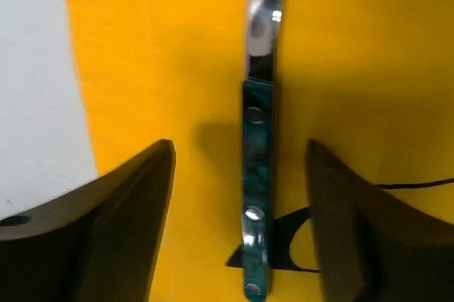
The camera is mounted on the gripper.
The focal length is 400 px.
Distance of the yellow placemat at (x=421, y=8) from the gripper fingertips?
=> 78mm.
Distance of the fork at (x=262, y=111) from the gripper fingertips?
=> 19mm.
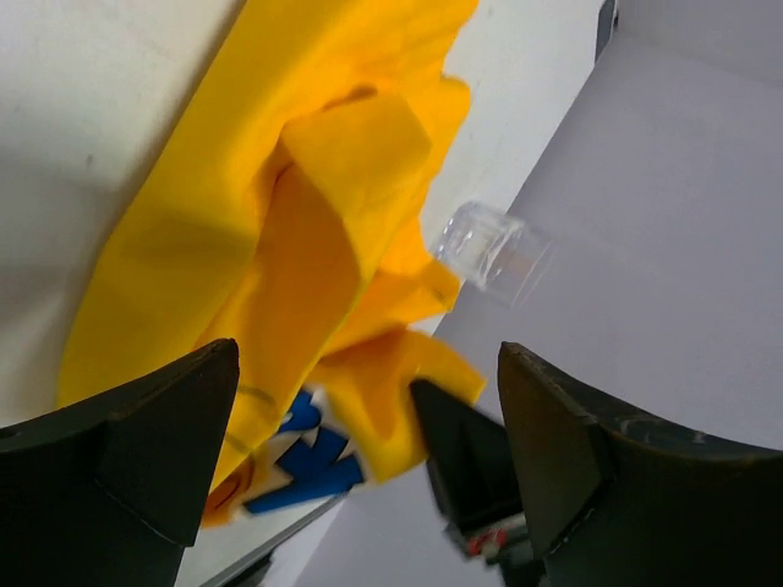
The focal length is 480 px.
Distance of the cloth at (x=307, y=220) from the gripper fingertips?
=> 66mm.
